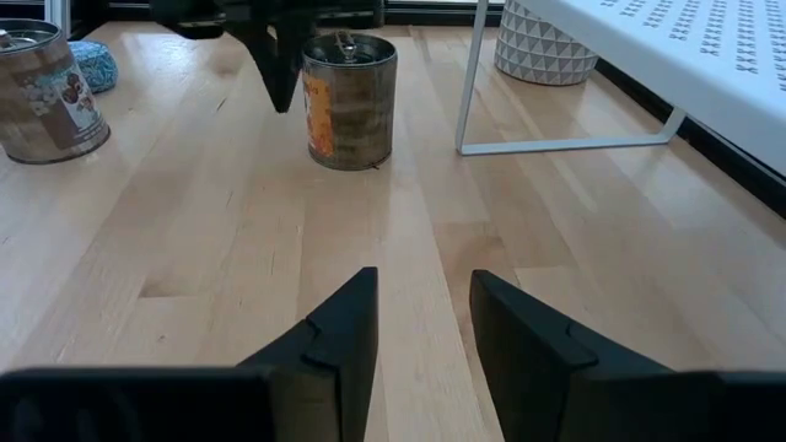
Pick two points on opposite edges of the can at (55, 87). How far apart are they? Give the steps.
True span ≈ 10.8 cm
Endpoints: (55, 25), (55, 161)
Apparent span = 161 − 25 = 136 px
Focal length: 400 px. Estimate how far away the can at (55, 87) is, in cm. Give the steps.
Depth = focal length × true span ÷ apparent span = 400 × 10.8 ÷ 136 = 31.8 cm
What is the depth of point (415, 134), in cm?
39.1
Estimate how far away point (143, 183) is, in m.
0.314
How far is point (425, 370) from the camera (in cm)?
20.8
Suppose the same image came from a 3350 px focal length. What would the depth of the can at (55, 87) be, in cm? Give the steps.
Depth = focal length × true span ÷ apparent span = 3350 × 10.8 ÷ 136 = 266.0 cm
